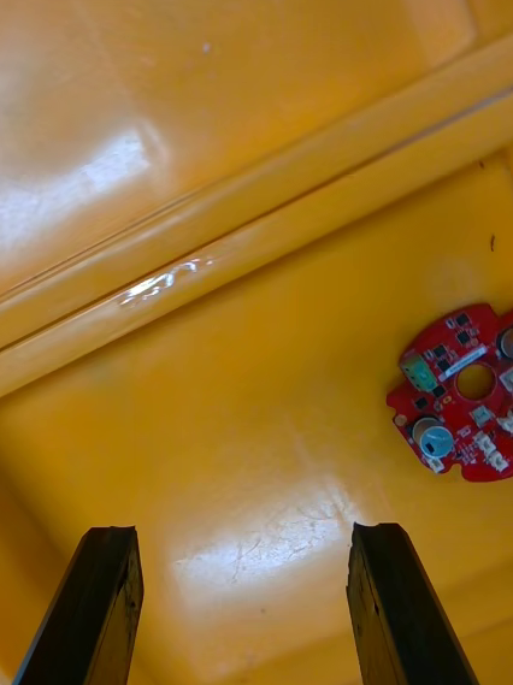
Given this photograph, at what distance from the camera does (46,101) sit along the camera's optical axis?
20.5 centimetres

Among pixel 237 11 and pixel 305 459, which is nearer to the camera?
pixel 237 11

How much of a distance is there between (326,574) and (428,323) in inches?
6.21

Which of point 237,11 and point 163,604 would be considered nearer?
point 237,11

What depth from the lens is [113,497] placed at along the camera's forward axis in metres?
0.263

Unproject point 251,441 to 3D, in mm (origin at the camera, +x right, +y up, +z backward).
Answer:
(-3, -52, -256)

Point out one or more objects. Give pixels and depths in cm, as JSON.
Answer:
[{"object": "board", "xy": [471, 393], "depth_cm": 24.7}]

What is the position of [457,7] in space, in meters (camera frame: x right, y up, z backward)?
(0.089, 0.148, -0.200)

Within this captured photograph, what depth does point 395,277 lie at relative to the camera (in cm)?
23.4

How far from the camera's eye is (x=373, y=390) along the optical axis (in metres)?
0.251

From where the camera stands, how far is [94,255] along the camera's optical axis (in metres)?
0.163

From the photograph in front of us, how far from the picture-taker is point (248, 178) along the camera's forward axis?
0.514 feet

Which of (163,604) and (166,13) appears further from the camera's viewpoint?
(163,604)

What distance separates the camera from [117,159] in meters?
0.214

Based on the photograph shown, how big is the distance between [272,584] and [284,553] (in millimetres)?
23

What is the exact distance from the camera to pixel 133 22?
0.197 meters

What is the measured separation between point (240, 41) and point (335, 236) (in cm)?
9.7

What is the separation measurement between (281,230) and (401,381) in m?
0.126
